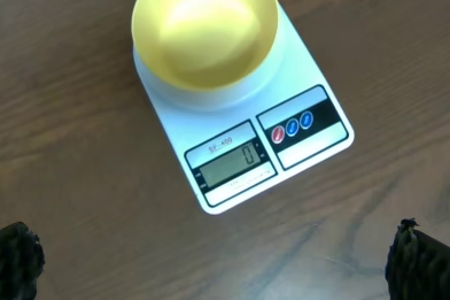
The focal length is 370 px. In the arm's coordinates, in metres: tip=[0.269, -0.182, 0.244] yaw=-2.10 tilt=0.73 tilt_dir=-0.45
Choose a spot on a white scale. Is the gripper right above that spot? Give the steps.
White scale: pixel (251, 136)
Spot straight below the gripper: (235, 230)
Error right in the image ≈ 0.015 m
Error up in the image ≈ 0.081 m
Image right, in the arm's axes = (cos(yaw), sin(yaw)) = (cos(-2.10), sin(-2.10)) = (-0.505, -0.863)
Image up, in the arm's axes = (-sin(yaw), cos(yaw)) = (0.863, -0.505)
Move = error right × image right + error up × image up = 0.015 × (-0.505, -0.863) + 0.081 × (0.863, -0.505) = (0.062, -0.054) m
Goal = tip + move = (0.269, -0.182) + (0.062, -0.054) = (0.331, -0.236) m
Distance to move = √(0.062² + (-0.054)²) = 0.082 m
Lined up (within 0.02 m)? 0.082 ≥ 0.02, so no
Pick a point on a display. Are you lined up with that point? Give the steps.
Display: pixel (241, 159)
Spot straight below the gripper: (235, 230)
Error right in the image ≈ 0.006 m
Error up in the image ≈ 0.060 m
Image right, in the arm's axes = (cos(yaw), sin(yaw)) = (cos(-2.10), sin(-2.10)) = (-0.505, -0.863)
Image up, in the arm's axes = (-sin(yaw), cos(yaw)) = (0.863, -0.505)
Move = error right × image right + error up × image up = 0.006 × (-0.505, -0.863) + 0.060 × (0.863, -0.505) = (0.049, -0.035) m
Goal = tip + move = (0.269, -0.182) + (0.049, -0.035) = (0.318, -0.217) m
Distance to move = √(0.049² + (-0.035)²) = 0.060 m
Lined up (within 0.02 m)? 0.060 ≥ 0.02, so no
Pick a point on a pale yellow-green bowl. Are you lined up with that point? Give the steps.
Pale yellow-green bowl: pixel (206, 10)
Spot straight below the gripper: (235, 230)
Error right in the image ≈ -0.025 m
Error up in the image ≈ 0.189 m
Image right, in the arm's axes = (cos(yaw), sin(yaw)) = (cos(-2.10), sin(-2.10)) = (-0.505, -0.863)
Image up, in the arm's axes = (-sin(yaw), cos(yaw)) = (0.863, -0.505)
Move = error right × image right + error up × image up = -0.025 × (-0.505, -0.863) + 0.189 × (0.863, -0.505) = (0.176, -0.074) m
Goal = tip + move = (0.269, -0.182) + (0.176, -0.074) = (0.445, -0.256) m
Distance to move = √(0.176² + (-0.074)²) = 0.191 m
Lined up (within 0.02 m)? 0.191 ≥ 0.02, so no
